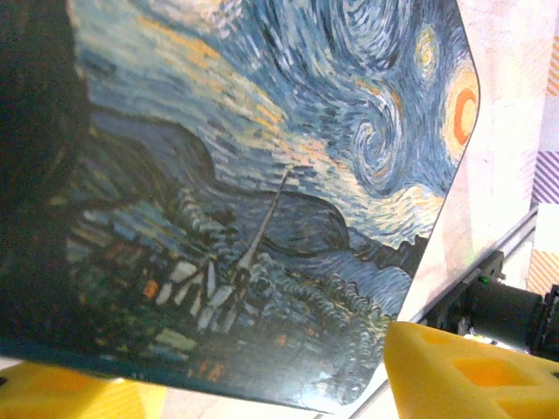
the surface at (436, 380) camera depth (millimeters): 66
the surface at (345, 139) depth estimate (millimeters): 81
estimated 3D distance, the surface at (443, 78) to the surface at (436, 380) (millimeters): 89
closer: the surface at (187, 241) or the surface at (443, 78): surface at (187, 241)
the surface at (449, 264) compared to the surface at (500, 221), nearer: surface at (449, 264)
